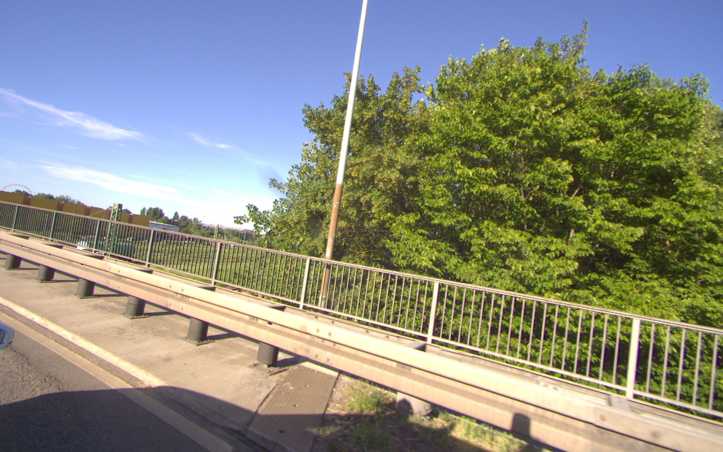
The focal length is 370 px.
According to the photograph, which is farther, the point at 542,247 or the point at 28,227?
the point at 28,227

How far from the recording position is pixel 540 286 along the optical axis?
6.48 meters

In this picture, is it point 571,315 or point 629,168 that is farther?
point 629,168

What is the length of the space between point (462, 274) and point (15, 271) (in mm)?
8109

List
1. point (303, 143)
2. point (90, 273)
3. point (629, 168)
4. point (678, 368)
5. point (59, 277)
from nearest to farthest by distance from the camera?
1. point (90, 273)
2. point (59, 277)
3. point (678, 368)
4. point (629, 168)
5. point (303, 143)

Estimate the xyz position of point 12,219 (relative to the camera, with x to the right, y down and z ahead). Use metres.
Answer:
(-12.13, -0.57, 12.87)

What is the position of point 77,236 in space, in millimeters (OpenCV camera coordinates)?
(-8477, 10, 11037)

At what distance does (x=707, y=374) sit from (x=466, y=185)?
20.4 feet

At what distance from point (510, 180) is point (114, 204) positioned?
24485 millimetres

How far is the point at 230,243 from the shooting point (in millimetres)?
7957

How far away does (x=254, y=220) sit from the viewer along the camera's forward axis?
42.6 ft

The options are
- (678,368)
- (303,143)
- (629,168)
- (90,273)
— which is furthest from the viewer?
(303,143)

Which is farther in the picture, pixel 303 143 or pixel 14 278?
pixel 303 143

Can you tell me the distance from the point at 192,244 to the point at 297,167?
22.0 feet

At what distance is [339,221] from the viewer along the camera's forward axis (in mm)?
8233

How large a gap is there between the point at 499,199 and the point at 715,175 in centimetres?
620

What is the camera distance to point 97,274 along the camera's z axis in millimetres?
4875

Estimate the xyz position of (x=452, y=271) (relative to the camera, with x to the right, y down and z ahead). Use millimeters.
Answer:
(1766, 671, 7306)

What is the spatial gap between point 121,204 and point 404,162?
2320 centimetres

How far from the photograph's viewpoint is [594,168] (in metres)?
8.45

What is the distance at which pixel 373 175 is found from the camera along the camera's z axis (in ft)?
25.8

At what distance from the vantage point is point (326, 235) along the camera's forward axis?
8.64 m

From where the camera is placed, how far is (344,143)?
23.6ft
